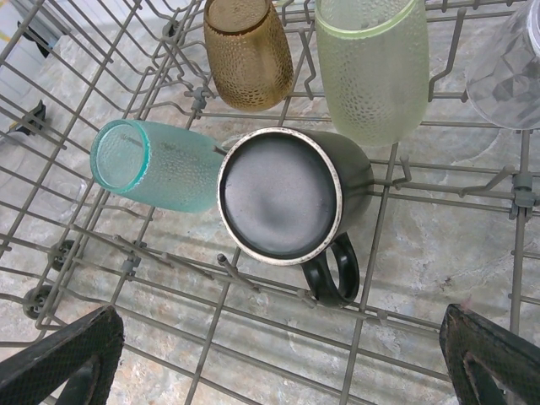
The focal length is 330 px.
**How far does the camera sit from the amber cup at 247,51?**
It's roughly 24.2 centimetres from the lens.

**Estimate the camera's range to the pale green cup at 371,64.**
Roughly 19.2 centimetres from the viewpoint.

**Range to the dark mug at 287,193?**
18.5 centimetres, roughly.

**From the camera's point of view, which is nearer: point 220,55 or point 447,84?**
point 220,55

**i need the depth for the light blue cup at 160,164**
23.7 centimetres.

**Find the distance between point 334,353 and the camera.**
About 25.4 centimetres from the camera.

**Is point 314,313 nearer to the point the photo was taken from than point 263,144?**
No

